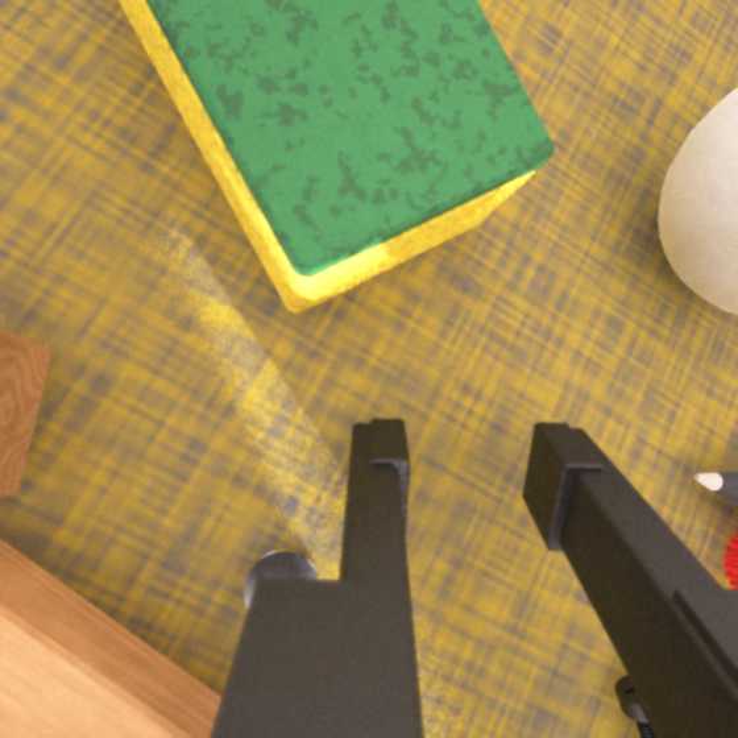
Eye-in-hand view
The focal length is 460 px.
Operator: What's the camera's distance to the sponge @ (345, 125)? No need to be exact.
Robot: Maybe 88 millimeters.
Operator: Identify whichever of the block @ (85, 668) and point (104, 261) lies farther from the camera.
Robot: Farther: point (104, 261)
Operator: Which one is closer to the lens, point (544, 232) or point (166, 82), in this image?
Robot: point (166, 82)
